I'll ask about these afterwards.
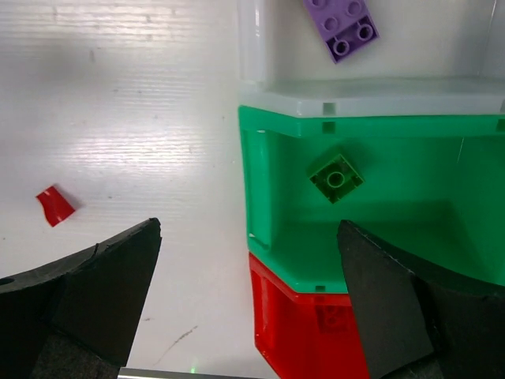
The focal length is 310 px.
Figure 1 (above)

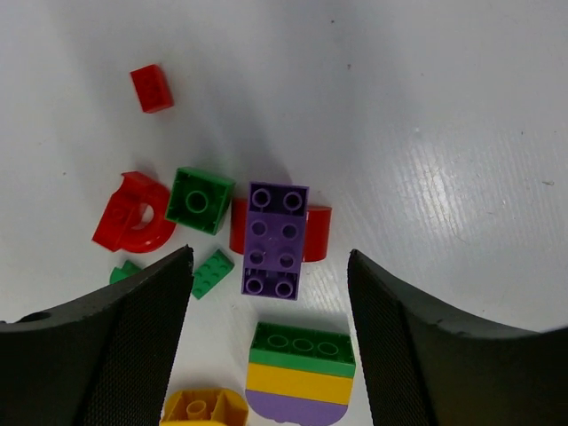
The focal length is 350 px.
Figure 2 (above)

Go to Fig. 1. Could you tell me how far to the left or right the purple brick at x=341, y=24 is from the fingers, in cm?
Right: 5.6cm.
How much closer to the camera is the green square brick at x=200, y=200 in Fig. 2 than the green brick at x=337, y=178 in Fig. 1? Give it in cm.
3.1cm.
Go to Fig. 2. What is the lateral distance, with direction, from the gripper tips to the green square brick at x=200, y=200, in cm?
Left: 4.4cm.
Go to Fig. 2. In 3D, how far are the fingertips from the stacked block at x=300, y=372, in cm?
9.7cm.
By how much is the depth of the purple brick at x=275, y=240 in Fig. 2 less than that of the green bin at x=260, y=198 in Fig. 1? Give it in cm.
4.7cm.
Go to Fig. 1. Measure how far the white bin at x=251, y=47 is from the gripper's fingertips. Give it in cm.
11.2cm.
